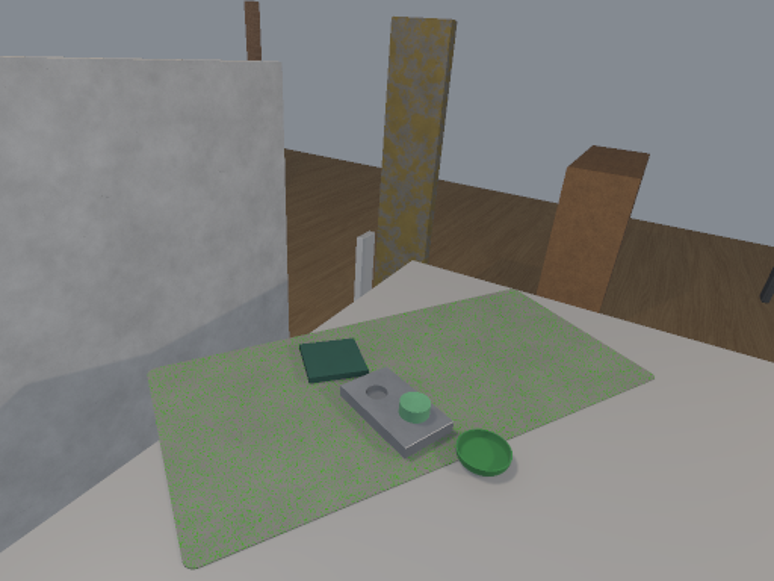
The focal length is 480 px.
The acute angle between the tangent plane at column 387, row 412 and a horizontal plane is 0 deg.
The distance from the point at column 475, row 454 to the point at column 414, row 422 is 2.7 inches.
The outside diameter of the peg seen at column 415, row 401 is 1.4 inches.
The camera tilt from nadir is 63 deg.
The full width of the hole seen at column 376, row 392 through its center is 1.0 inches.
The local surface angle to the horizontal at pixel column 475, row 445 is 1 deg.
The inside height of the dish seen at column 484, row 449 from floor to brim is 0.3 inches.
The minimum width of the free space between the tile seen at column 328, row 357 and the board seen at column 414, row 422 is 0.5 inches.
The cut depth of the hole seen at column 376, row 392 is 0.3 inches.
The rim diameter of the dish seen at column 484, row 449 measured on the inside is 2.2 inches.
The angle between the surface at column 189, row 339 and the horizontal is 90 deg.
